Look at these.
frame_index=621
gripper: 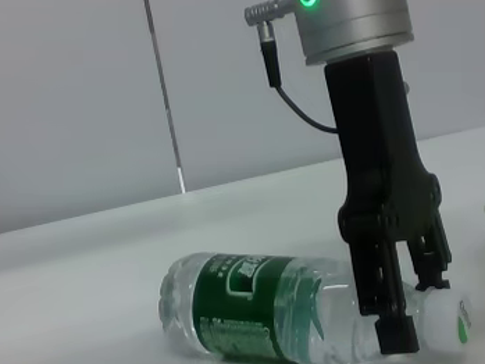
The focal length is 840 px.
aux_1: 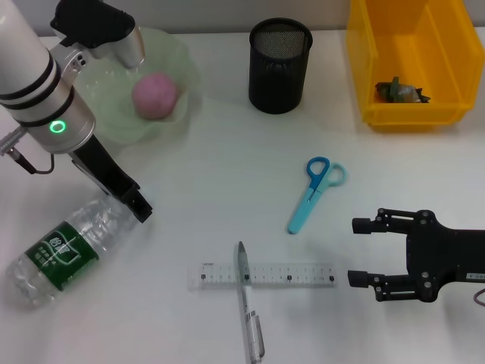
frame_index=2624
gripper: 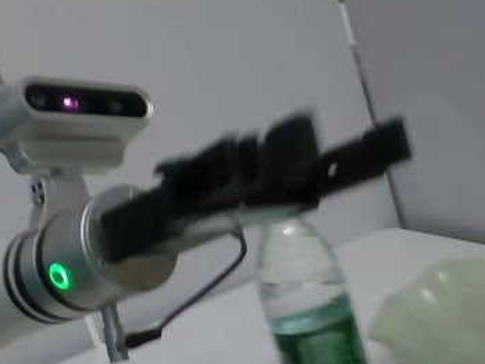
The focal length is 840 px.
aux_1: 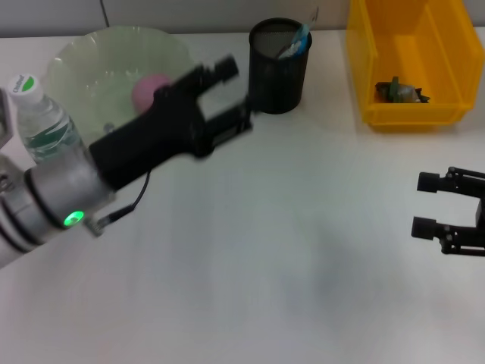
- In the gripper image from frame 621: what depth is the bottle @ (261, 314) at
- 18 inches
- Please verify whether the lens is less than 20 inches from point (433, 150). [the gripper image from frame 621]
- no
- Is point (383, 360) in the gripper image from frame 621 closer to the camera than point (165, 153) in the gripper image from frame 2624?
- yes
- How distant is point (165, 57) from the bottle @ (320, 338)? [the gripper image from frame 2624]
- 19 inches
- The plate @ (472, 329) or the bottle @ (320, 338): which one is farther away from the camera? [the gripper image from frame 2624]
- the plate
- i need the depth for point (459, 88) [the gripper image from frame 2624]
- 33 inches
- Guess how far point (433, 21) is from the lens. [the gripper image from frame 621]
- 36 inches
